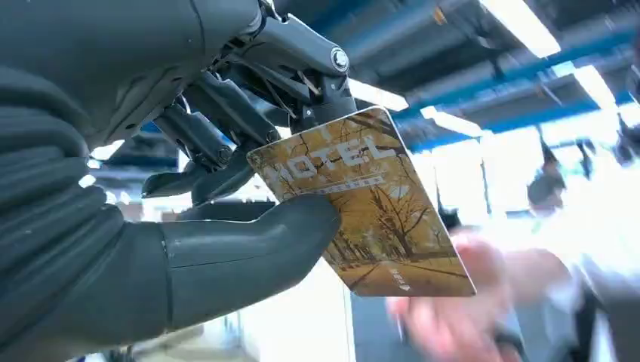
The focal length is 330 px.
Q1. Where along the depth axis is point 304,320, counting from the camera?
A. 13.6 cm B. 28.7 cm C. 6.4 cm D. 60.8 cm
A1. D

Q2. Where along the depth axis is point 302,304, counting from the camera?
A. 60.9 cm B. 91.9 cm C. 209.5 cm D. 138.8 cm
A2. A

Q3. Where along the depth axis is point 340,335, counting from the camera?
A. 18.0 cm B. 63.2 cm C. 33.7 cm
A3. B

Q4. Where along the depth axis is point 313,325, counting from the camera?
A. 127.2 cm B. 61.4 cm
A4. B

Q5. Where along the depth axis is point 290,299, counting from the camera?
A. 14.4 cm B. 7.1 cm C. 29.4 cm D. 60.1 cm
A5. D

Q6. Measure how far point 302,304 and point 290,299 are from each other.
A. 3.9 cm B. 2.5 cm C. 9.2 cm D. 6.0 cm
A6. B

